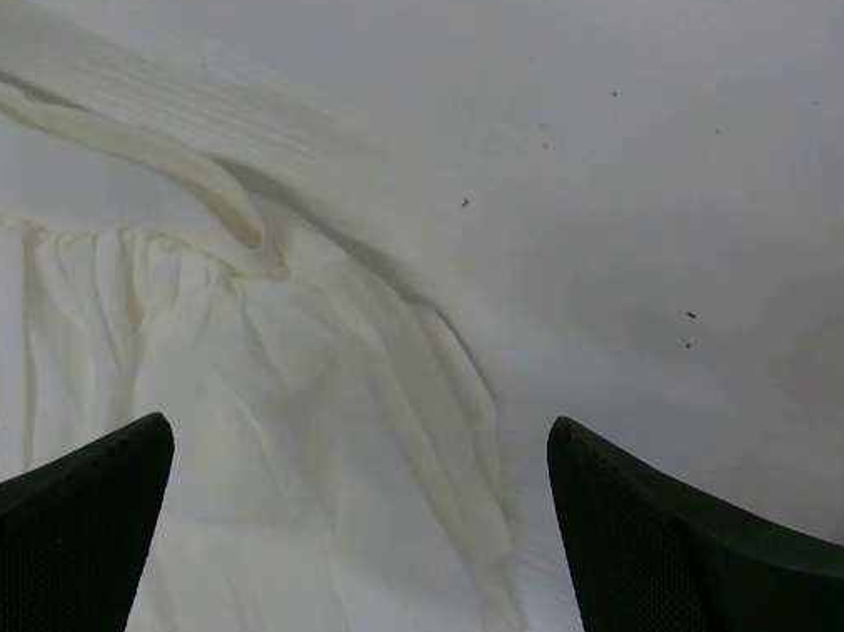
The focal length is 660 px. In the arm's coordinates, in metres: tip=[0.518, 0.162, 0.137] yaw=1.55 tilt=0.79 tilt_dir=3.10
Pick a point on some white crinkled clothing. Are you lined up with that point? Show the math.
White crinkled clothing: at (59, 275)
Spot straight below the gripper: (365, 378)
Error right in the image ≈ -0.105 m
Error up in the image ≈ 0.037 m
Image right, in the arm's axes = (cos(yaw), sin(yaw)) = (cos(1.55), sin(1.55)) = (0.021, 1.000)
Image up, in the arm's axes = (-sin(yaw), cos(yaw)) = (-1.000, 0.021)
Move = error right × image right + error up × image up = -0.105 × (0.021, 1.000) + 0.037 × (-1.000, 0.021) = (-0.039, -0.104) m
Goal = tip + move = (0.518, 0.162) + (-0.039, -0.104) = (0.479, 0.058) m
Distance to move = √((-0.039)² + (-0.104)²) = 0.111 m
Lined up (within 0.02 m)? 0.111 ≥ 0.02, so no
